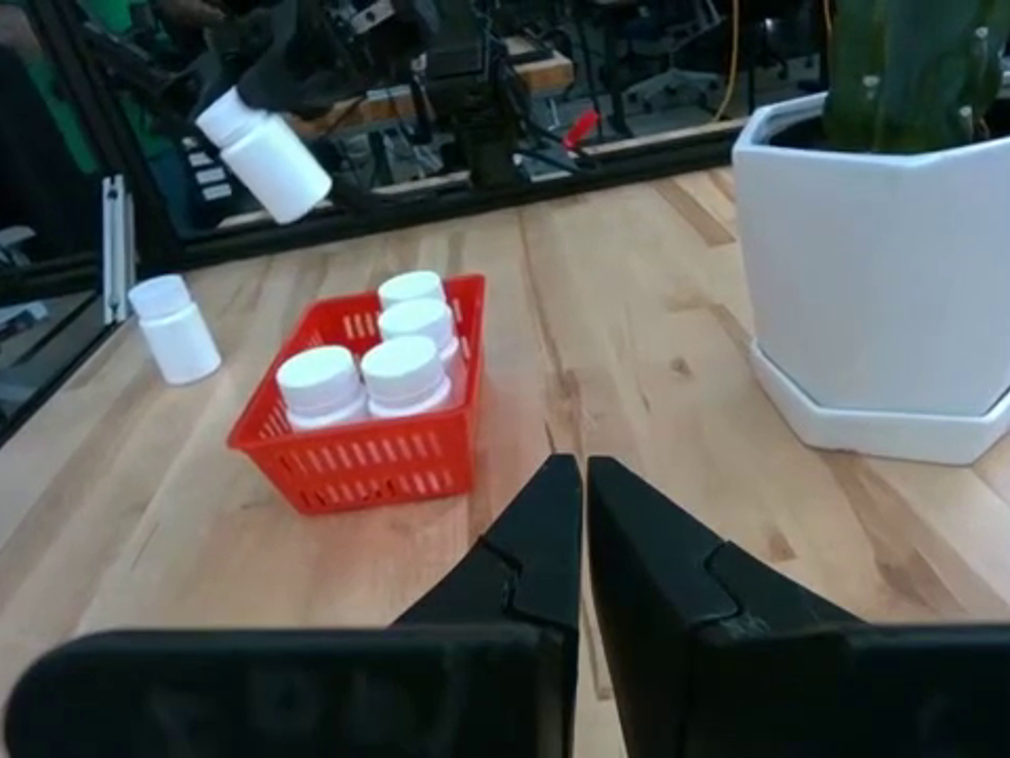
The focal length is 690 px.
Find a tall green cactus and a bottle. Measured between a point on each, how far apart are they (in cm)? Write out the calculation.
Tall green cactus: at (916, 49), depth ≈ 24.4 cm
Bottle: at (177, 335), depth ≈ 47.9 cm
Offset in the image plane ≈ 39.8 cm
Depth offset = 47.9 − 24.4 = 23.5 cm
Straight-line distance = √(offset in the image plane² + depth offset²) = √(39.8² + 23.5²) = 46.2 cm
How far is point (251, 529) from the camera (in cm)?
34.3
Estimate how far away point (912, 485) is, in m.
0.29
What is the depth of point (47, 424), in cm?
47.6
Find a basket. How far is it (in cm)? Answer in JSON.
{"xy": [381, 462], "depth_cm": 31.5}
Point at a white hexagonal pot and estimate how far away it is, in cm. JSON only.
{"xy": [905, 245], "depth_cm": 24.5}
